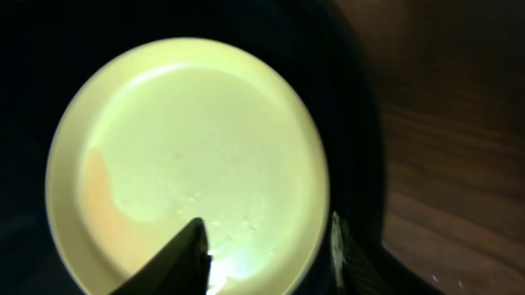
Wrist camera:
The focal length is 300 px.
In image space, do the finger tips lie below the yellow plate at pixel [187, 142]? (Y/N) Y
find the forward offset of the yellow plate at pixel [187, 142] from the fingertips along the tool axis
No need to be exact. 11 centimeters
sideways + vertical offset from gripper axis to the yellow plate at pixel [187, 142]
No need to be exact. left 5 centimeters, down 2 centimeters
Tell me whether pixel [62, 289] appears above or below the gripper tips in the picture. below
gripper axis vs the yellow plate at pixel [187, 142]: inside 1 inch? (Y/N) N
